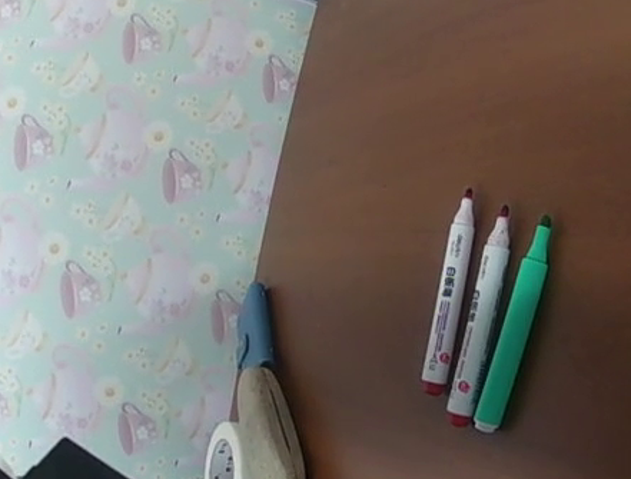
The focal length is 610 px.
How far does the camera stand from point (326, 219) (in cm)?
57.3

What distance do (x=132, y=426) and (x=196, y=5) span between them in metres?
0.548

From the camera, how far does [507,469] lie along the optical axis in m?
0.302

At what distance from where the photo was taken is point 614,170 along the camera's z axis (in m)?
0.282

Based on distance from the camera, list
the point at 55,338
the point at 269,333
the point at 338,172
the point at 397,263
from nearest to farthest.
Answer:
the point at 397,263 → the point at 338,172 → the point at 269,333 → the point at 55,338

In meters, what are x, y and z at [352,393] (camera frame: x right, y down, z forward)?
(0.028, 0.121, 0.464)

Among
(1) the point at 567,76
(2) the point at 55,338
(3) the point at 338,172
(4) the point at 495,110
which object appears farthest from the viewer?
(2) the point at 55,338

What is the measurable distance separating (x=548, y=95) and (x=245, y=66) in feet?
1.686

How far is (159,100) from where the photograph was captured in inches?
28.70

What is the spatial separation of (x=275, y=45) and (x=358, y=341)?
1.560 ft

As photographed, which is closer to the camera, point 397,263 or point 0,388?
point 397,263

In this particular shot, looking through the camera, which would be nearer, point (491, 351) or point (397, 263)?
point (491, 351)

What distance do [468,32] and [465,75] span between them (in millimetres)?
39

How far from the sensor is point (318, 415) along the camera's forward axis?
19.98 inches

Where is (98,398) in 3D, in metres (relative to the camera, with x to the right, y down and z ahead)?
(-0.275, 0.191, 0.698)

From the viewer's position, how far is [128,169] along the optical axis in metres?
0.716

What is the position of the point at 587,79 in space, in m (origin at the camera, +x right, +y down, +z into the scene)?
(0.153, -0.095, 0.312)

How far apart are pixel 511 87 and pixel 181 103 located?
0.479 metres

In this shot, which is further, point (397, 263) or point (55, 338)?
point (55, 338)

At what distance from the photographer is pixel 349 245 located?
521mm

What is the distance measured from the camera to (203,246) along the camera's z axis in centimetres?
75.7

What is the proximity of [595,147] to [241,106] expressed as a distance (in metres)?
0.551

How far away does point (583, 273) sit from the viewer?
0.288 meters
